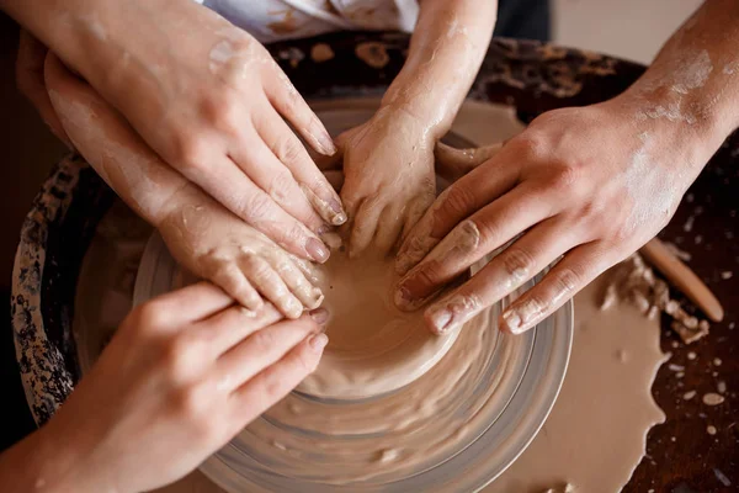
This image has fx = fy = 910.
> For a two-finger grasp, how wide is the wooden tool, in m? Answer in JSON.
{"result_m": 0.015}
> From the camera, how far is the wooden tool, in m? Answer in JSON.
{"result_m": 0.604}
